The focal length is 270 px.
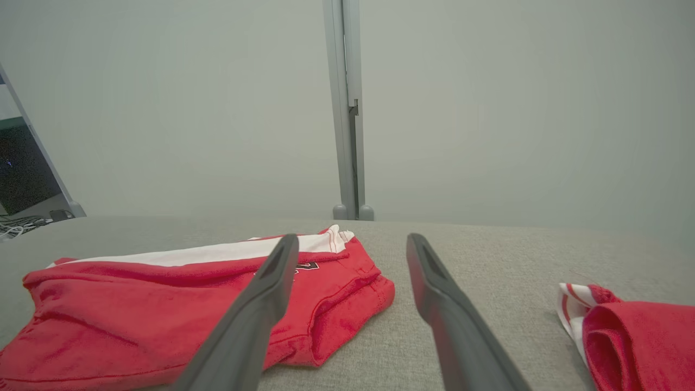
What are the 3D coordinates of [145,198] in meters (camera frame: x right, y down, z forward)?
(-0.646, -0.060, 0.846)

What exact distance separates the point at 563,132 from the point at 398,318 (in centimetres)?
58.3

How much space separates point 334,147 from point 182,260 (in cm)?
47.4

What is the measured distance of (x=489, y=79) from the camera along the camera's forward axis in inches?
20.77

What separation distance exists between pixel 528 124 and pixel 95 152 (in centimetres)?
116.9

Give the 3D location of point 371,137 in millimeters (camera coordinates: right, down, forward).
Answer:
(54, -187, 630)

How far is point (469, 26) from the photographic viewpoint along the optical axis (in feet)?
1.619

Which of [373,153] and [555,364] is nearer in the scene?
[555,364]

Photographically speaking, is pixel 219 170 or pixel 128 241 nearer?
pixel 128 241

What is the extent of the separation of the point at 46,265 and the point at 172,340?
31.8 cm

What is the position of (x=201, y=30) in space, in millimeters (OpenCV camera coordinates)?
(-324, -414, 581)

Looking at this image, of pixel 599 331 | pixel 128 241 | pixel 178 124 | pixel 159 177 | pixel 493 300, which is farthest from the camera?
pixel 159 177

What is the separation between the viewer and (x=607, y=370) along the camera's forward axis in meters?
0.153

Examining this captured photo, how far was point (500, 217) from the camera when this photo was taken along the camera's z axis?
661 millimetres

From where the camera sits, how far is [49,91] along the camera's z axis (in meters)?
0.718

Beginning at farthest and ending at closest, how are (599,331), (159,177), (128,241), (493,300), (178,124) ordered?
(159,177) > (178,124) > (128,241) > (493,300) > (599,331)

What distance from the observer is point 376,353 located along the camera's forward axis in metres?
0.190

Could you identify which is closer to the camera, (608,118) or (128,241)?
(128,241)

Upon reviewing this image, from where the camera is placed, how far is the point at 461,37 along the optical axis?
1.653ft

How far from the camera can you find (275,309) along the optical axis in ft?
0.258

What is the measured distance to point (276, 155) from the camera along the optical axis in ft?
2.273

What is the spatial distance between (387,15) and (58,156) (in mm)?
1078

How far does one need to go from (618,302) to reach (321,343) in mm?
200
